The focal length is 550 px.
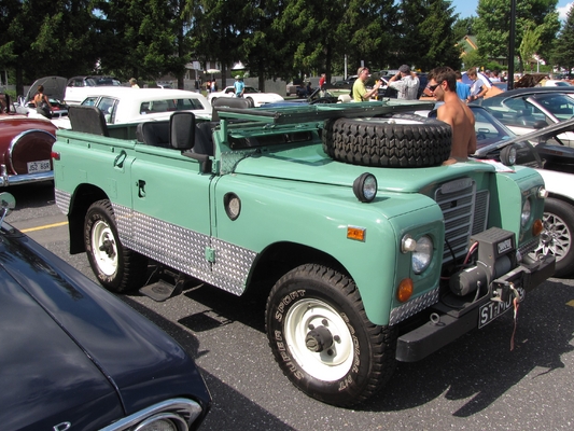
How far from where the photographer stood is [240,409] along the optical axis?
327cm

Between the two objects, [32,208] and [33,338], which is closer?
[33,338]

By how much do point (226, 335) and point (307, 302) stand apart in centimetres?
116

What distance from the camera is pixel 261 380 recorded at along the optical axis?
3578 millimetres

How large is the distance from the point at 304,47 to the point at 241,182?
36720mm

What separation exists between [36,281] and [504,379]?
2867 millimetres

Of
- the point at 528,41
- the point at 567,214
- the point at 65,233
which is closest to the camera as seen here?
the point at 567,214

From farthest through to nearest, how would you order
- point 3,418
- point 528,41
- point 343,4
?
point 528,41
point 343,4
point 3,418

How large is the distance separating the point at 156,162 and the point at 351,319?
6.80ft

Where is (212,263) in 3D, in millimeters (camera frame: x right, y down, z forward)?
(-514, 331, 3815)

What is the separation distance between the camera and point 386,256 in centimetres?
278

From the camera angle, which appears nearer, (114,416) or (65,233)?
(114,416)

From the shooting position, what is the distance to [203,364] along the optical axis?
12.4 ft

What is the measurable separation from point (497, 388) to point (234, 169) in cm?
220

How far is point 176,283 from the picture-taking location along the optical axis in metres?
4.24

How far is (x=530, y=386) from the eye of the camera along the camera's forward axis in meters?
3.50

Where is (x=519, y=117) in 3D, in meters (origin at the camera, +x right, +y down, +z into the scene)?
(3.36, -1.41, 8.05)

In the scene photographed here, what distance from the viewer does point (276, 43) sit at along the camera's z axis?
38774mm

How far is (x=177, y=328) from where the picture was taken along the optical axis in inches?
171

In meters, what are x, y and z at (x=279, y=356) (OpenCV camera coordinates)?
(-0.05, 0.88, 3.46)

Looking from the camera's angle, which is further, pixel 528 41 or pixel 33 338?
pixel 528 41

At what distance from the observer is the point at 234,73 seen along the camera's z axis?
67.7 metres

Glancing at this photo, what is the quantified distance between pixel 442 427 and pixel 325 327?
840 millimetres
